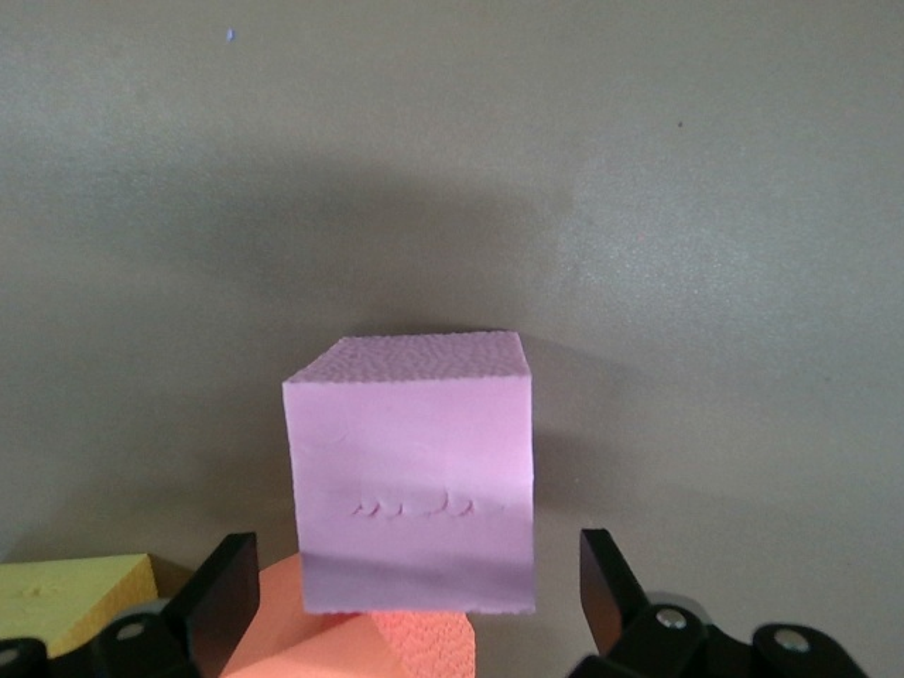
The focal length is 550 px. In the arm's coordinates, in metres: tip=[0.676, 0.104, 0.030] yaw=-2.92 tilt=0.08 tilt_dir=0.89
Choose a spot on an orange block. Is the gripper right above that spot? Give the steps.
Orange block: pixel (355, 636)
Spot straight below the gripper: (419, 540)
Error right in the picture ≈ -0.014 m
Error up in the picture ≈ -0.014 m
Picture right, in the arm's axes = (cos(yaw), sin(yaw)) = (cos(-2.92), sin(-2.92)) = (-0.976, -0.220)
Picture up, in the arm's axes = (-sin(yaw), cos(yaw)) = (0.220, -0.976)
Move = error right × picture right + error up × picture up = -0.014 × (-0.976, -0.220) + (-0.014) × (0.220, -0.976) = (0.011, 0.017) m
Goal = tip + move = (0.676, 0.104) + (0.011, 0.017) = (0.687, 0.121) m
Length of the move = √(0.011² + 0.017²) = 0.02025 m
Lined up (within 0.02 m)? 0.02025 ≥ 0.02, so no
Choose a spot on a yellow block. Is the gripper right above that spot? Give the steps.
Yellow block: pixel (71, 593)
Spot straight below the gripper: (419, 540)
Error right in the picture ≈ -0.125 m
Error up in the picture ≈ -0.030 m
Picture right, in the arm's axes = (cos(yaw), sin(yaw)) = (cos(-2.92), sin(-2.92)) = (-0.976, -0.220)
Picture up, in the arm's axes = (-sin(yaw), cos(yaw)) = (0.220, -0.976)
Move = error right × picture right + error up × picture up = -0.125 × (-0.976, -0.220) + (-0.030) × (0.220, -0.976) = (0.115, 0.057) m
Goal = tip + move = (0.676, 0.104) + (0.115, 0.057) = (0.791, 0.161) m
Length of the move = √(0.115² + 0.057²) = 0.128 m
Lined up (within 0.02 m)? 0.128 ≥ 0.02, so no
